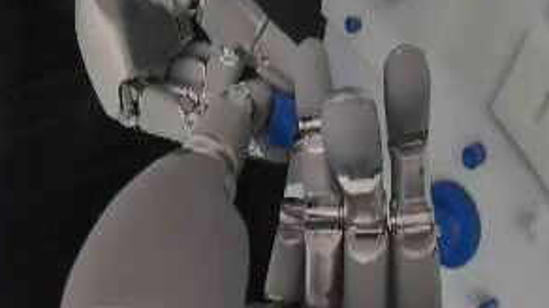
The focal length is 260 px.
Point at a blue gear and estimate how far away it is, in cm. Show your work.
Pixel: (450, 222)
Endpoints: (453, 180), (463, 266)
Size in pixels = sqrt((463 - 453)^2 + (266 - 180)^2) = 87 px
True size: about 5.8 cm
Depth = focal length * true size / size in pixels = 260 * 5.8 / 87 = 17.3 cm
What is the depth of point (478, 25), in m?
0.125
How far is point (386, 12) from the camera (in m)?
0.194
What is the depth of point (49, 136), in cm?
79.6
